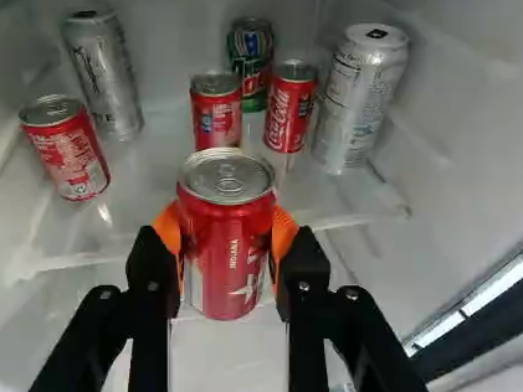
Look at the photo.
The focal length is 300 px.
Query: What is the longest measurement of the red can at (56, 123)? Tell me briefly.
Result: At full length, the red can at (56, 123) measures close to 0.109 meters.
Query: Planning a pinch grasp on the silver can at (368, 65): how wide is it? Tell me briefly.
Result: The width of the silver can at (368, 65) is 0.062 meters.
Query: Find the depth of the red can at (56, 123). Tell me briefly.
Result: The z-distance from the camera to the red can at (56, 123) is 0.264 meters.
